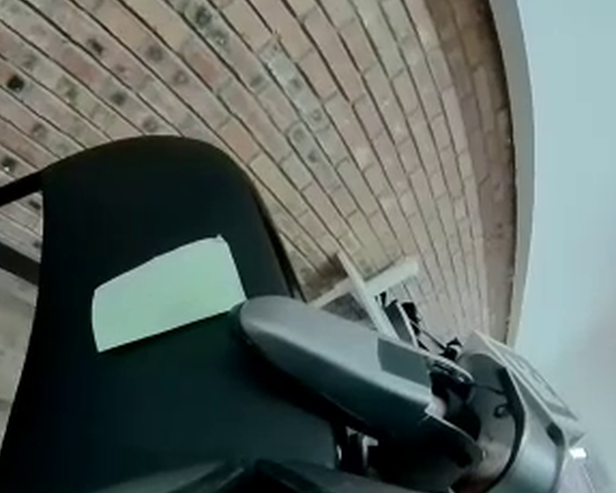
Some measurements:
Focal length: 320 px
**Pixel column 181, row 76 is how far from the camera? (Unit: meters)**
Roughly 0.604m.

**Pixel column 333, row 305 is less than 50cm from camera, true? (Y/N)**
N

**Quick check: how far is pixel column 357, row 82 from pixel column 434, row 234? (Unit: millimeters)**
It's about 672mm.

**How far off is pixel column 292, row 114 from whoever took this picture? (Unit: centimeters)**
It's about 74.8cm away.

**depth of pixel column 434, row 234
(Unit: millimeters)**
Maybe 1216mm.

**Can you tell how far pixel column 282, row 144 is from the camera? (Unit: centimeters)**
It's about 78.9cm away.

